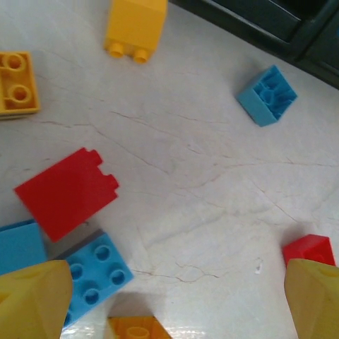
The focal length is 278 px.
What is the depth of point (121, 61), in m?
0.183
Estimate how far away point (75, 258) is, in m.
0.145
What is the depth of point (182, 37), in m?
0.203
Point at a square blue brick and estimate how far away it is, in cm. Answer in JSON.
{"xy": [98, 271], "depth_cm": 14.9}
